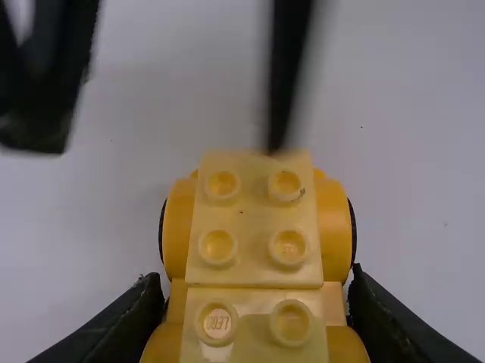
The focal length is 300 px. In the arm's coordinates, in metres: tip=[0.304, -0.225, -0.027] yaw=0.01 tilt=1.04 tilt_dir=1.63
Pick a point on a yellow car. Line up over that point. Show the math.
Yellow car: pixel (253, 218)
Going straight down, the gripper lands at: (250, 291)
Error right in the picture: about 0.004 m
Error up in the picture: about 0.010 m
Picture right, in the arm's axes = (cos(yaw), sin(yaw)) = (cos(0.01), sin(0.01)) = (1.000, 0.010)
Picture up, in the arm's axes = (-sin(yaw), cos(yaw)) = (-0.010, 1.000)
Move = error right * picture right + error up * picture up = 0.004 * (1.000, 0.010) + 0.010 * (-0.010, 1.000) = (0.004, 0.010) m
Goal = tip + move = (0.304, -0.225) + (0.004, 0.010) = (0.308, -0.215) m
Distance to move = sqrt(0.004^2 + 0.010^2) = 0.011 m
Lined up before moving (within 0.02 m)? 0.011 < 0.02, so yes
